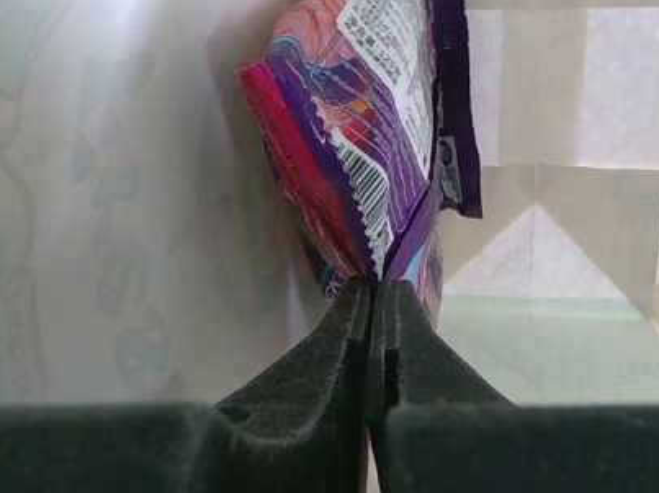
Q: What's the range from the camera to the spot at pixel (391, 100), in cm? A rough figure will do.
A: 15cm.
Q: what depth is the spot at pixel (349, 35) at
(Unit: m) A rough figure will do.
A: 0.15m.
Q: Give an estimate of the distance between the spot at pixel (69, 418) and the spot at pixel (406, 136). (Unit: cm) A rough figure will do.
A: 13cm.
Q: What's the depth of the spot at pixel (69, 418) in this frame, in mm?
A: 37mm.
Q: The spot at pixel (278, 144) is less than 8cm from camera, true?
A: No.
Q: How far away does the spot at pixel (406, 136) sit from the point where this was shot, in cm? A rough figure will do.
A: 16cm.
